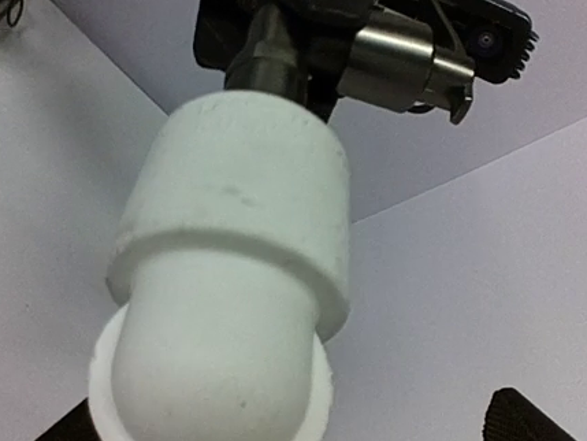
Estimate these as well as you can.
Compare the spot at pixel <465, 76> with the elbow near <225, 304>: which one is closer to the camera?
The elbow near <225, 304>.

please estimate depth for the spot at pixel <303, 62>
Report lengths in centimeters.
10 cm.

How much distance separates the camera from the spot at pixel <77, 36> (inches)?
24 in.

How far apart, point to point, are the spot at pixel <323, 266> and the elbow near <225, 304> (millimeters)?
15 mm.

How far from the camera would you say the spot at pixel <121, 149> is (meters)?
0.63 m.

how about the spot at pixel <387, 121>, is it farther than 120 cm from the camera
No.

